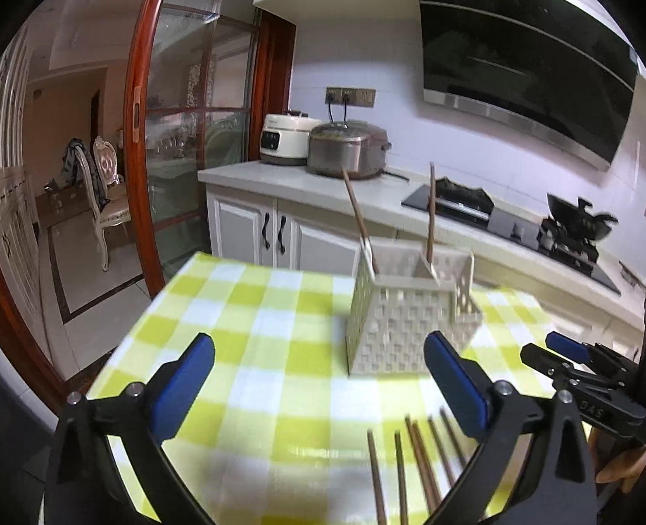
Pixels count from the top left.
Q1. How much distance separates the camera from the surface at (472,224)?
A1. The camera is 58.7 cm from the surface at (472,224).

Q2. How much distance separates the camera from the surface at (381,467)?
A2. The camera is 18.6 cm from the surface at (381,467).

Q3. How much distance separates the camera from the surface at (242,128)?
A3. The camera is 121.4 cm from the surface at (242,128).

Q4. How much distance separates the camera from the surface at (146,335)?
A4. The camera is 29.3 cm from the surface at (146,335).

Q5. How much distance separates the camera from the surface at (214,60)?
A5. The camera is 82.9 cm from the surface at (214,60).

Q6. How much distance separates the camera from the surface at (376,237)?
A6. The camera is 65.9 cm from the surface at (376,237).

